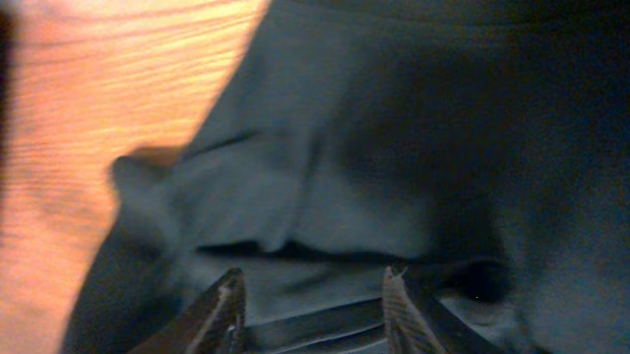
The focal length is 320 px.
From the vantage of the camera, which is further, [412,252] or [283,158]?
[283,158]

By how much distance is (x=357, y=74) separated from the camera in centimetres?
16.0

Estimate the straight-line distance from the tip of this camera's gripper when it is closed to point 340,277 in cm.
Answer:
7.1

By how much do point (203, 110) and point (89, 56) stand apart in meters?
0.12

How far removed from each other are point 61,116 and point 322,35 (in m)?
0.21

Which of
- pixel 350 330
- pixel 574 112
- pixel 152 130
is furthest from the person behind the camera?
pixel 152 130

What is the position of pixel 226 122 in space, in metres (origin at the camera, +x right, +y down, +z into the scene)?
(-0.050, -0.031, 0.187)

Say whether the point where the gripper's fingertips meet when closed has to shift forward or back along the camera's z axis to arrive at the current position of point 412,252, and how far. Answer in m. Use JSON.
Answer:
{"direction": "forward", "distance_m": 0.056}

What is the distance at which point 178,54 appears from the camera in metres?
0.20

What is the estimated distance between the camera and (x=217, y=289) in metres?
0.08

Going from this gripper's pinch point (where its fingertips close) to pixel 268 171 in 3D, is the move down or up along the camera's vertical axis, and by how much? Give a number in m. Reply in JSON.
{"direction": "up", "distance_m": 0.037}

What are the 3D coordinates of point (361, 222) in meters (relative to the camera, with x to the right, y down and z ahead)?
(0.024, 0.023, 0.158)

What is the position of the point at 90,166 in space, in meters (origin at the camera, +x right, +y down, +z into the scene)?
(-0.162, -0.007, 0.230)

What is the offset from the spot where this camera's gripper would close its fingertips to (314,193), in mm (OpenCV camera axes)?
(1, -26, 71)

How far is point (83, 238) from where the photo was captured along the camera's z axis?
9.07 inches

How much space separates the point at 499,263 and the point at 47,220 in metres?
0.31

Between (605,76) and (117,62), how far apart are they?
27.3 centimetres

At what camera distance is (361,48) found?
16.0 cm

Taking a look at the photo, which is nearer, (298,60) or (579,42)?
(579,42)

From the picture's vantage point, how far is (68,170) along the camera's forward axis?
0.24m

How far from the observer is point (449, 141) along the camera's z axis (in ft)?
0.47

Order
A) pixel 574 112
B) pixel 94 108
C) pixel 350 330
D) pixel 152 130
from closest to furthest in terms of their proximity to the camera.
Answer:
1. pixel 574 112
2. pixel 350 330
3. pixel 152 130
4. pixel 94 108

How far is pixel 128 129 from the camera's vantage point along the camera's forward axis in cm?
21.7

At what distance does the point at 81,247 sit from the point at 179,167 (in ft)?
0.36

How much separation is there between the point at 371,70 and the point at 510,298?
120mm

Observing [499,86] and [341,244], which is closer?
[499,86]

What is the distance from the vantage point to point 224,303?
0.08m
